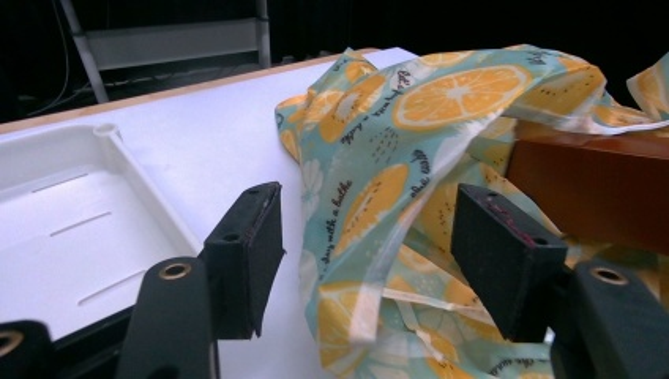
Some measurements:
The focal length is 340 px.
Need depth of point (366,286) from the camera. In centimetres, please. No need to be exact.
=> 9 centimetres.
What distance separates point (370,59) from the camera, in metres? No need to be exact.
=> 0.52 metres.
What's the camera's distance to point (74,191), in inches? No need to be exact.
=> 10 inches.
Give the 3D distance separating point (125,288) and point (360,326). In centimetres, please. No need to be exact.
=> 17 centimetres.
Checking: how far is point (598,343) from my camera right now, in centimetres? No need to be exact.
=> 5 centimetres.
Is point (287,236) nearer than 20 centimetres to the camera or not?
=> No.
